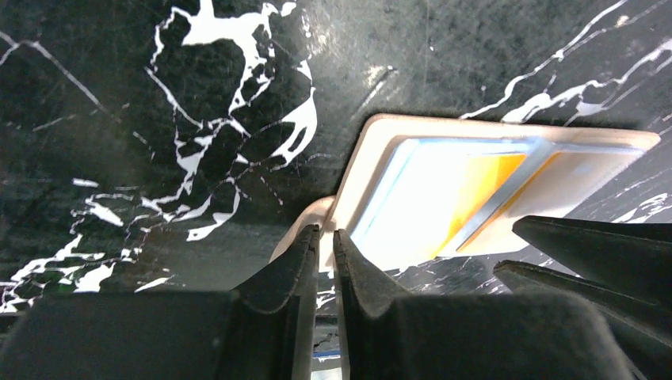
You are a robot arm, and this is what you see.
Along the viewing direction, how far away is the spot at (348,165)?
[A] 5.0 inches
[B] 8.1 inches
[A]
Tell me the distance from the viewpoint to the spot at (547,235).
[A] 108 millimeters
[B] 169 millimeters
[B]
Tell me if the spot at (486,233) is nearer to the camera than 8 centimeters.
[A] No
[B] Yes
[A]
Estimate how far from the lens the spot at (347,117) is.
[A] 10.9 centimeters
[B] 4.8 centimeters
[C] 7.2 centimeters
[A]
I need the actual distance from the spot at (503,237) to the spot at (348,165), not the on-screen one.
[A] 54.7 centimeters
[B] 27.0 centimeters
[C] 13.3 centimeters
[C]
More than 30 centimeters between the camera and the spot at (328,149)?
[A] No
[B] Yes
[A]
